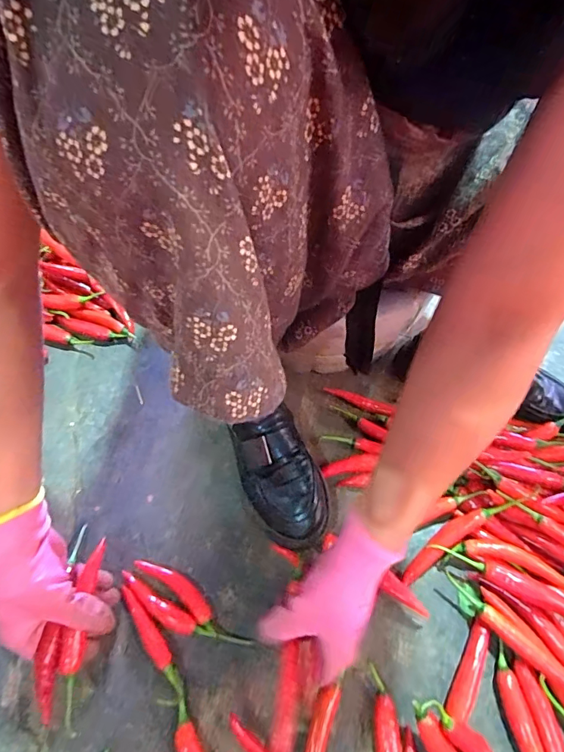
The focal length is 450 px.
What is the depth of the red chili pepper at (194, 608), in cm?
44.6
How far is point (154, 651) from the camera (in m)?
0.415
